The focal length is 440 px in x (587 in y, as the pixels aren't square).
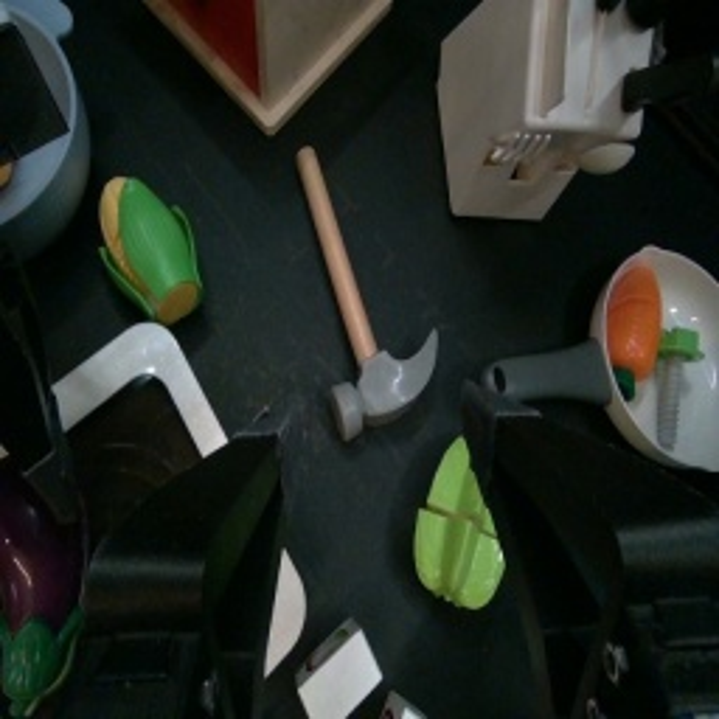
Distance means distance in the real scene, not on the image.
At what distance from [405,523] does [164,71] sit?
1.101 ft

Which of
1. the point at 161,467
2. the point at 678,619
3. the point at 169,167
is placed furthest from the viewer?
the point at 169,167

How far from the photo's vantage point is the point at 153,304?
0.285 meters

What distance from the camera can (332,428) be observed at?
1.002 feet

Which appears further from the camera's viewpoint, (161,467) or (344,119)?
(344,119)

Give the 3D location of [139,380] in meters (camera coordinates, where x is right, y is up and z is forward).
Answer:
(-0.138, -0.009, 0.275)

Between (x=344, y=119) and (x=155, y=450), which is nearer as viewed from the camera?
(x=155, y=450)

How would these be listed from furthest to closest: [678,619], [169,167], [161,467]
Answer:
[169,167] → [161,467] → [678,619]

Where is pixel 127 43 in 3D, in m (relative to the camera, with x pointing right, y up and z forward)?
(-0.195, 0.201, 0.369)

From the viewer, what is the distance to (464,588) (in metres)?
0.265

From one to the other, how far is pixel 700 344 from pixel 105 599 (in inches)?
17.62

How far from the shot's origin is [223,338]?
31.1cm

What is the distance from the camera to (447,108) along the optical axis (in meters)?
0.366

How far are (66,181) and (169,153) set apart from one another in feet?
0.266

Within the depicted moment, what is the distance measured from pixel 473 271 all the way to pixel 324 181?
0.131m

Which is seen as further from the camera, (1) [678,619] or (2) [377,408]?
(2) [377,408]

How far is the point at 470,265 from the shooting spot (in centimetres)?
35.3

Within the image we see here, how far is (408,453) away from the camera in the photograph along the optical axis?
30.8cm

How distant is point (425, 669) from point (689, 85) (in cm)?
29.1

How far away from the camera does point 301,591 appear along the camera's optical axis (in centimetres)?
25.8

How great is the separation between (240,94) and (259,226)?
0.276 feet

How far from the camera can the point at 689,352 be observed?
1.137 ft

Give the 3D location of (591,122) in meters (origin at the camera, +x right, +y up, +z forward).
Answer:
(0.141, 0.109, 0.266)
